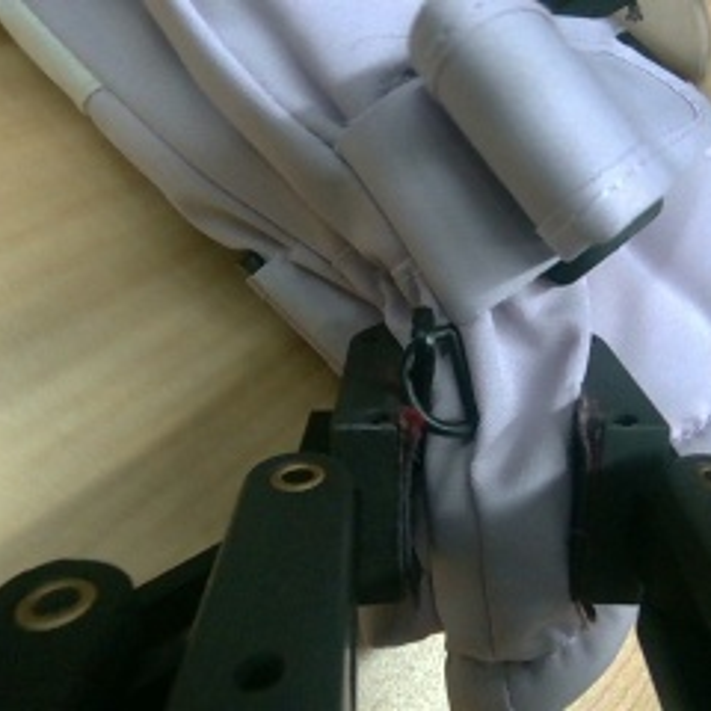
Tell me how long the small black clip seen at [436, 339] is, end to end. Tell me briefly.

Approximately 1.8 centimeters.

Give the depth of the small black clip seen at [436, 339] relative to the camera. Tell me briefly.

About 8.9 centimeters from the camera.

